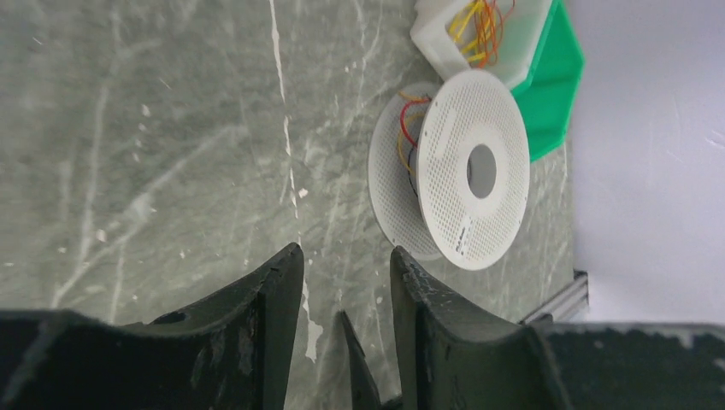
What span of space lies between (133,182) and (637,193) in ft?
2.587

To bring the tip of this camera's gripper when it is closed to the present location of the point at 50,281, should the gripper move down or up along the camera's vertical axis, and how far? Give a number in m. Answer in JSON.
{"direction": "down", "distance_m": 0.025}

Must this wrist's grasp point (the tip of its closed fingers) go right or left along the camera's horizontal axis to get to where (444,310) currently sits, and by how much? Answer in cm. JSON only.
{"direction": "right", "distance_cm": 2.4}

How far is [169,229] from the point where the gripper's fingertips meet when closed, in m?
0.158

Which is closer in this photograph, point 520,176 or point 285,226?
point 285,226

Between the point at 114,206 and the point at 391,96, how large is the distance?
262 mm

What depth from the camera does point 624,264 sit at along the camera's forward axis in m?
0.709

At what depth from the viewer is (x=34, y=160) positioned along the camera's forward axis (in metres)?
0.202

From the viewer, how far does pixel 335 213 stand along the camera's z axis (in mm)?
338

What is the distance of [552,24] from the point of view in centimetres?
45.7

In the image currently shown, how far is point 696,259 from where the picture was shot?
62.5cm

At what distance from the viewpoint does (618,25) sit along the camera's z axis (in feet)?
2.143

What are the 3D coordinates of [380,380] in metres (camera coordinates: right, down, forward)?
(0.019, 0.182, 0.387)

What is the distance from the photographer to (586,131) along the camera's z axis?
0.720 m

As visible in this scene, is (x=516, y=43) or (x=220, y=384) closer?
(x=220, y=384)

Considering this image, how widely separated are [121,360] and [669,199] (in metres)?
0.825

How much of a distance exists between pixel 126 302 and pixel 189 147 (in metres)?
0.109

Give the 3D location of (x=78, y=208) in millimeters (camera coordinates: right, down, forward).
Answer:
(-167, 1, 215)

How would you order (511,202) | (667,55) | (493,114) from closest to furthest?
(493,114)
(511,202)
(667,55)

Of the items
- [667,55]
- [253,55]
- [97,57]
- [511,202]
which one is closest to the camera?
[97,57]

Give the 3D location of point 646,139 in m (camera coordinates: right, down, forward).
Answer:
(0.507, -0.120, 0.649)

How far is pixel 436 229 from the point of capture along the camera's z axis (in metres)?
0.328

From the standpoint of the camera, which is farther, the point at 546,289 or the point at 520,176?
the point at 546,289

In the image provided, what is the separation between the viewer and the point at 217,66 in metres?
0.263

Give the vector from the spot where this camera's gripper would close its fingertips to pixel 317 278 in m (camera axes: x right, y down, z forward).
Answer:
(-0.033, 0.045, 0.179)

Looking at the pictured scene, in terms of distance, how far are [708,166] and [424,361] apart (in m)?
0.772

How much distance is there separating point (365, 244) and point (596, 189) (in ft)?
1.938
